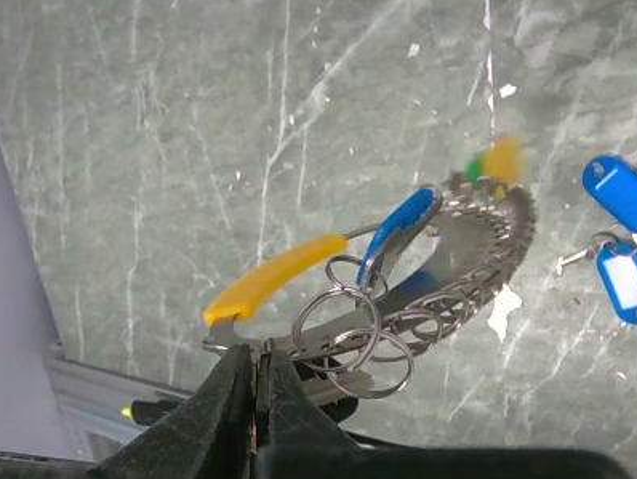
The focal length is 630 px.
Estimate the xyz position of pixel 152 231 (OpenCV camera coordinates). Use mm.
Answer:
(-146, -7, 550)

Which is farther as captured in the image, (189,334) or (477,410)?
(189,334)

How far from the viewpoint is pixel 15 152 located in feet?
2.047

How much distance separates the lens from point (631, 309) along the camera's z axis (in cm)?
35.1

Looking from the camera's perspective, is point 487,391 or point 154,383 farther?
point 154,383

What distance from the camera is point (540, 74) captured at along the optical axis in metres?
0.343

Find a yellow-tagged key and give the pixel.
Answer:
[272, 276]

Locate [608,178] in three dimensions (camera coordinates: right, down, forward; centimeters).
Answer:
(15.0, -3.1, 33.5)

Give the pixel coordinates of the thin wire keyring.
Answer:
(375, 334)

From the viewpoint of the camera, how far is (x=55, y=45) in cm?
53.9

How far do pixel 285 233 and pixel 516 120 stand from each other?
18.5 centimetres

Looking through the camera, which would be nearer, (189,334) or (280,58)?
(280,58)

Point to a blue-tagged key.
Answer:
(400, 226)

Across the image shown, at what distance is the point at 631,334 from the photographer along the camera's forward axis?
35.8cm

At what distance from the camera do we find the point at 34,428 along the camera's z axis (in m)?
0.724

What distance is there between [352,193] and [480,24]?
0.130m

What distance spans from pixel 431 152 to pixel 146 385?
15.66 inches

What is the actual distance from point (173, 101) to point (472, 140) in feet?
0.775

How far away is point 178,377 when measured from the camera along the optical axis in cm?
60.1

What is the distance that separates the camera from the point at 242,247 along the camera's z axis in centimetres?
49.8
